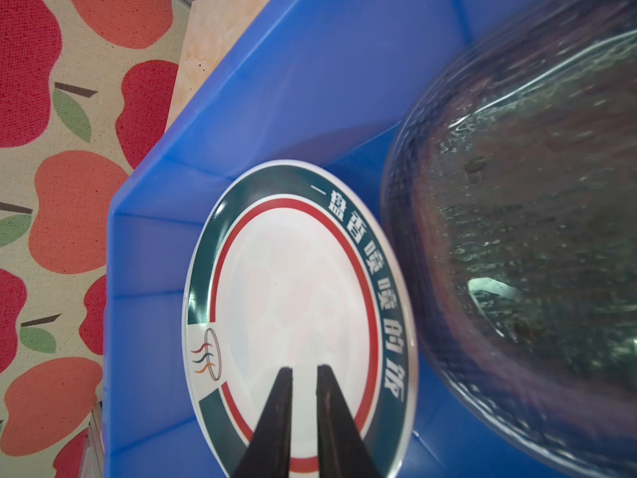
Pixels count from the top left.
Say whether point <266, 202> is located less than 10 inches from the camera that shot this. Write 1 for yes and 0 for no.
1

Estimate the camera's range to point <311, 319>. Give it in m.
Point <311, 319> sits about 0.156 metres away.

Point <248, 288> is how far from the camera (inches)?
That's 7.5 inches.

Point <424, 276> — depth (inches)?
Point <424, 276> sits about 4.9 inches away.

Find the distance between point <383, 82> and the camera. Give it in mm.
Looks like 126 millimetres.

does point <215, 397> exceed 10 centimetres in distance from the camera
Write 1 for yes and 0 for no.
1

